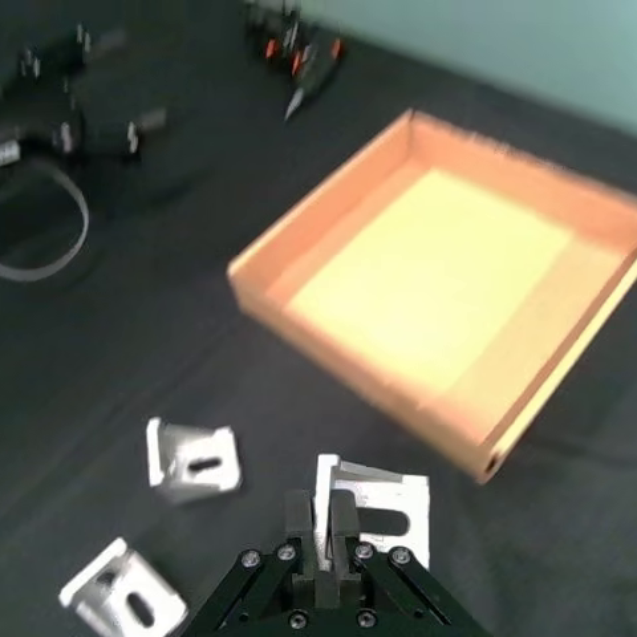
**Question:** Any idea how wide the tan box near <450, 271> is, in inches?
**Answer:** approximately 8.0 inches

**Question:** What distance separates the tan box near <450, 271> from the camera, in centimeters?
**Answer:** approximately 36.8 centimeters

